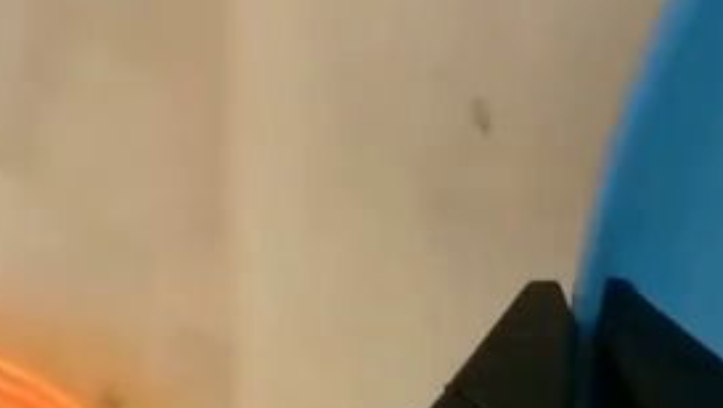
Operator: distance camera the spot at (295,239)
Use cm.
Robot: 18.4 cm
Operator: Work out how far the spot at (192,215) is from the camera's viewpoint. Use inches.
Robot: 7.5 in
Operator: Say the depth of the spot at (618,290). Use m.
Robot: 0.098 m
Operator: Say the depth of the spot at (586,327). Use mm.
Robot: 92 mm
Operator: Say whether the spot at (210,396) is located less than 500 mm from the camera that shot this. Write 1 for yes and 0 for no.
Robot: 1
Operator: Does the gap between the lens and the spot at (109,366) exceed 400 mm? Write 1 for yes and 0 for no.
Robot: 0
